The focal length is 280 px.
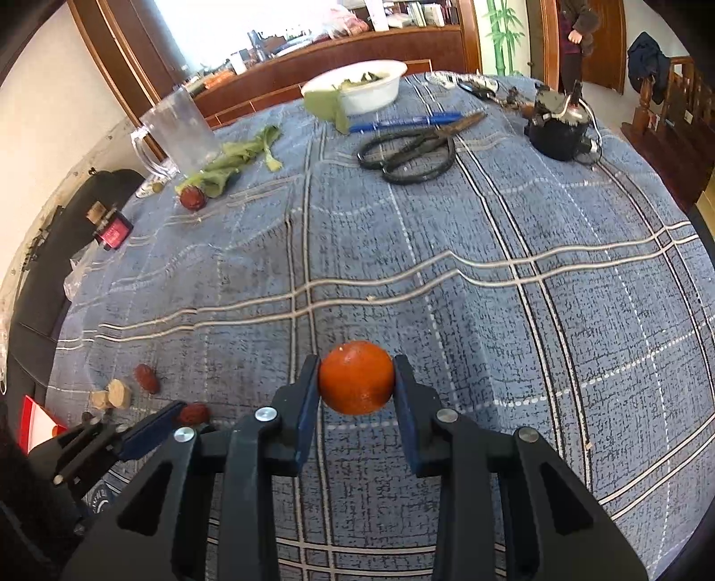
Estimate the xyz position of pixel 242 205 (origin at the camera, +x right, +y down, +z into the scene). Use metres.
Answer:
(-0.118, -0.094, 0.263)

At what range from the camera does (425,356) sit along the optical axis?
0.461ft

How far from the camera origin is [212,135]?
0.323 metres

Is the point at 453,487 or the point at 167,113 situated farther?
the point at 167,113

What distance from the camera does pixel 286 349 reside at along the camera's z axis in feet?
0.535

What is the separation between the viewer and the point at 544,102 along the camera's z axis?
158mm

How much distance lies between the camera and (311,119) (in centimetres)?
34.8

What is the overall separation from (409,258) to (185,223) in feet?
0.909

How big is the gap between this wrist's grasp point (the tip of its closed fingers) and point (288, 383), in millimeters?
47

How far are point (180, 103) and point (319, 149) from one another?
8.78 inches

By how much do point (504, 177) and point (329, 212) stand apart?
0.152m

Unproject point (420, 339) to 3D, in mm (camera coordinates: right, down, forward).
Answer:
(36, 24, 146)

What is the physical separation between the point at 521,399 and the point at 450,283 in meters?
0.074

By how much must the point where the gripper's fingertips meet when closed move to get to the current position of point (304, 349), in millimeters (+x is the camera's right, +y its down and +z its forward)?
(-30, -4, 30)

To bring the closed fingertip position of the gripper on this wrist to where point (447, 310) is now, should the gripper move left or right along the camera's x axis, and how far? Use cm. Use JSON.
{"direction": "right", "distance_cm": 4.9}

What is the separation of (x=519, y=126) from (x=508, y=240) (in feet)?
0.627

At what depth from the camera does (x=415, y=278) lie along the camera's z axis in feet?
0.534

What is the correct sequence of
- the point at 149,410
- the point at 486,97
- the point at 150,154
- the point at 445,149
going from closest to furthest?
1. the point at 149,410
2. the point at 445,149
3. the point at 486,97
4. the point at 150,154

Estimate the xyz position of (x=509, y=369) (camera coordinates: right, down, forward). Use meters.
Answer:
(0.080, 0.038, 0.121)

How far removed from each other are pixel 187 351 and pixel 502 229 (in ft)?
0.816

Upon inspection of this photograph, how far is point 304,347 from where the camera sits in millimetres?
160

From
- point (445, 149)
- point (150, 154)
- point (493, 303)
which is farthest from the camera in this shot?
point (150, 154)

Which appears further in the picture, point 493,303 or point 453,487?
point 493,303

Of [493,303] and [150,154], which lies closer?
[493,303]

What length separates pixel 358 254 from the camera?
7.38 inches

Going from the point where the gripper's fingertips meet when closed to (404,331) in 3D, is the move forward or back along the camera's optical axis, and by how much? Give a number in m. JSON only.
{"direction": "forward", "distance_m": 0.022}

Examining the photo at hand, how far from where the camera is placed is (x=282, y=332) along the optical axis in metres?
0.169
